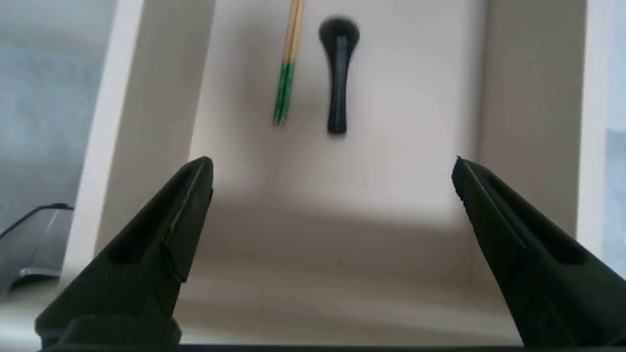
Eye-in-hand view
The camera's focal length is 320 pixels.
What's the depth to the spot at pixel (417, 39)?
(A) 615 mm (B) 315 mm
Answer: B
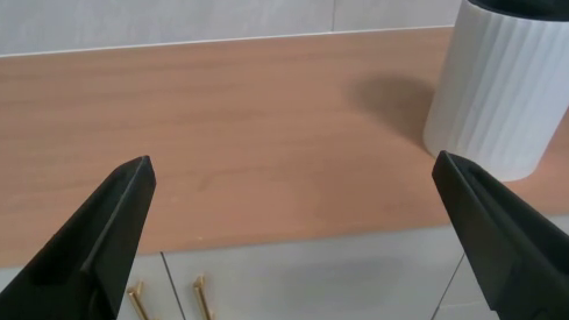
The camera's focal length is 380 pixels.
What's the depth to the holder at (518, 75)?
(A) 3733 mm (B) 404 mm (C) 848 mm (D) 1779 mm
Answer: B
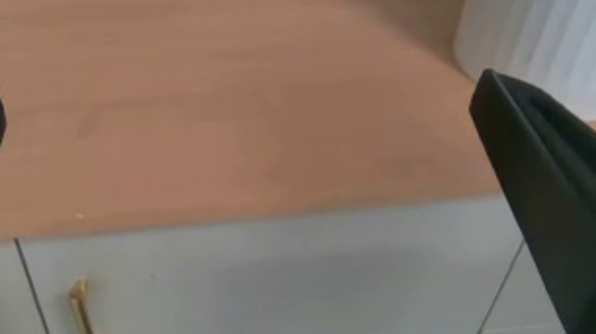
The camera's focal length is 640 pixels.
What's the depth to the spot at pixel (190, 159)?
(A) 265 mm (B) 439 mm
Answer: B
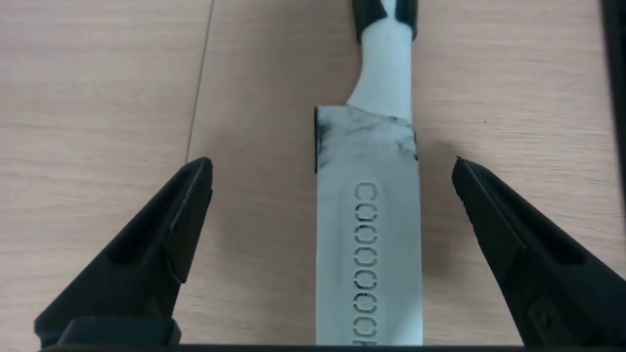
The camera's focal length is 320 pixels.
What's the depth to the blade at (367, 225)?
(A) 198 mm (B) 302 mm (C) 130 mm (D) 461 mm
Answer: C
